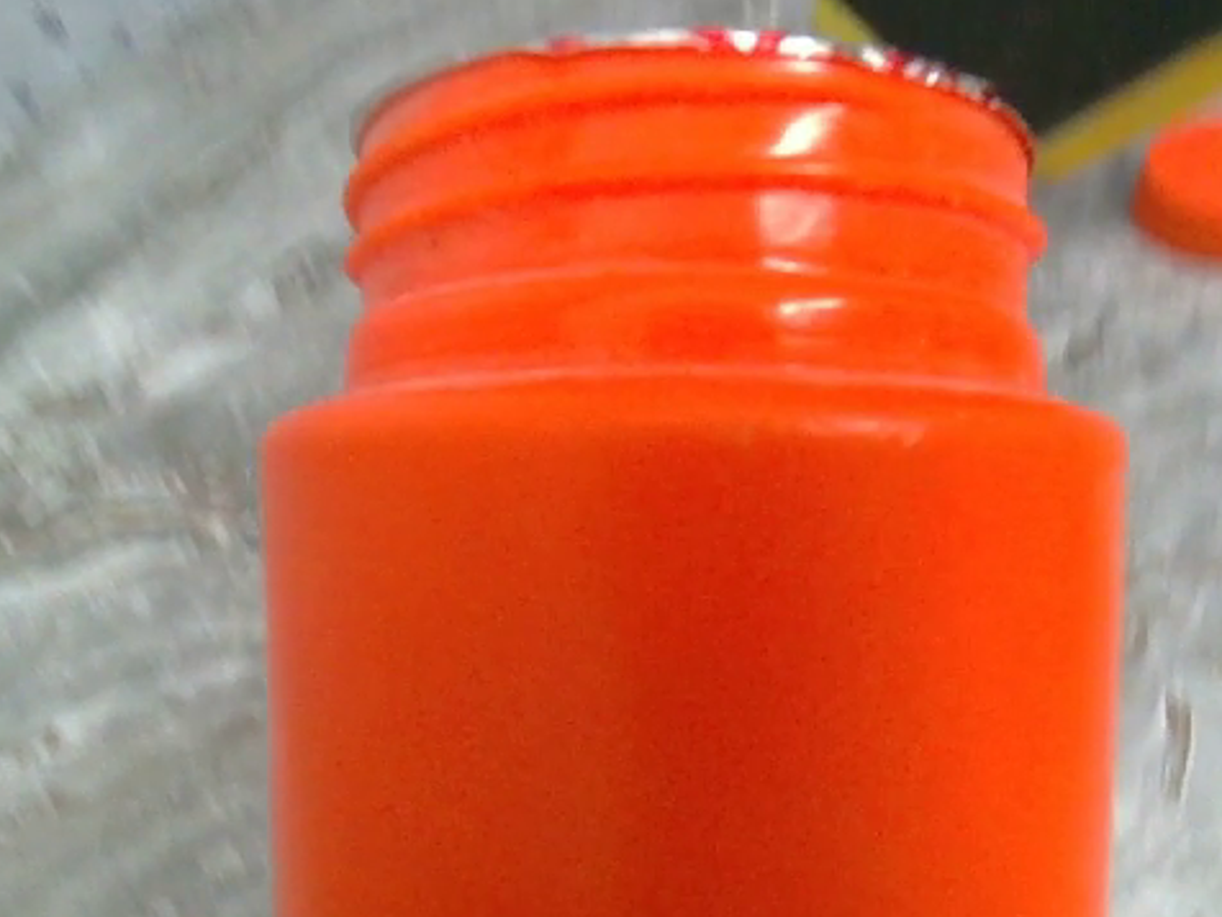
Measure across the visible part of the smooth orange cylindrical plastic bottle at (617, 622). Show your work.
Real size: about 5.1 cm
Endpoints: (270, 622), (1115, 622)
Size in the image = 1115 - 270 = 845 px
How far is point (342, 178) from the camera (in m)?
0.38
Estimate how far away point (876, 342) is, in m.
0.06
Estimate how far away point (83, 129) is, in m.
0.42
